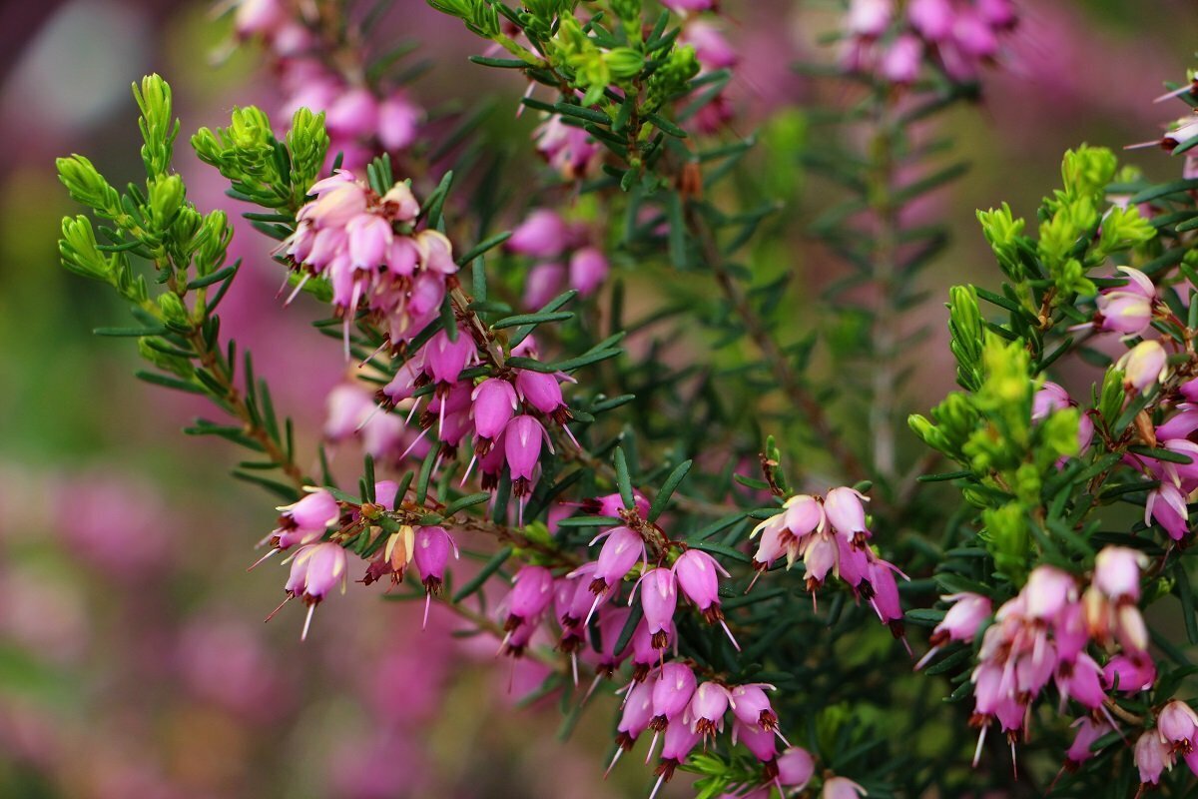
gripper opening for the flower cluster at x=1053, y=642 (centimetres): 1.5
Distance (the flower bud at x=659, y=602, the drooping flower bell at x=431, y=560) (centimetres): 2.2
